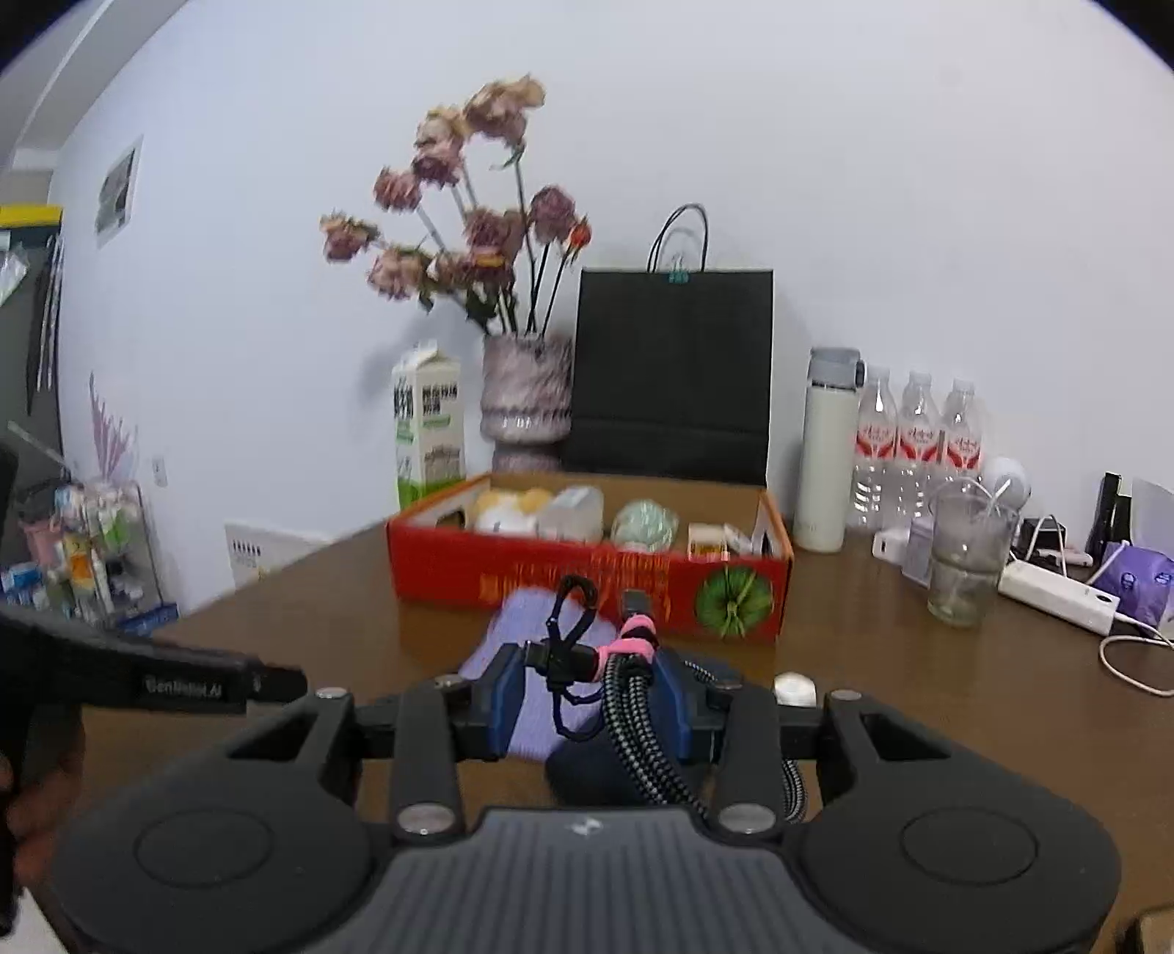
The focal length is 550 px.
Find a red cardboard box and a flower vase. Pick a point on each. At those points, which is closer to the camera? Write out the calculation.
Red cardboard box: pixel (442, 561), depth: about 42.5 cm
Flower vase: pixel (527, 372), depth: about 67.6 cm
Comparison: 42.5 < 67.6
Closer: red cardboard box
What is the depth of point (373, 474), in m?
0.952
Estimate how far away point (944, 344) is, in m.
0.592
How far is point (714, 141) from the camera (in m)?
0.610
